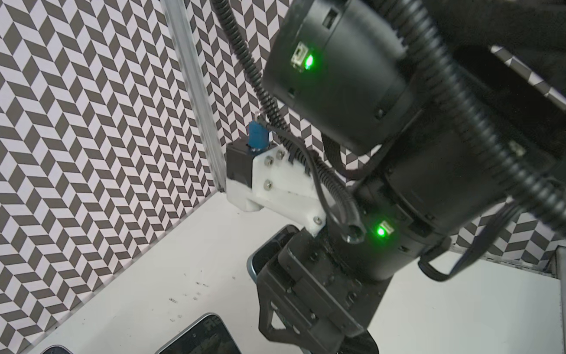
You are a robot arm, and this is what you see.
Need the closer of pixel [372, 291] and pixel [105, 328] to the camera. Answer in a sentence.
It's pixel [372, 291].
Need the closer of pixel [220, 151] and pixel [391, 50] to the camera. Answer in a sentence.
It's pixel [391, 50].
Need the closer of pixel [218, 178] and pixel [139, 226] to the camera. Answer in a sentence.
It's pixel [139, 226].
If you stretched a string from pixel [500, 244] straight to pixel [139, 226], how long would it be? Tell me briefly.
Somewhere around 721 millimetres.
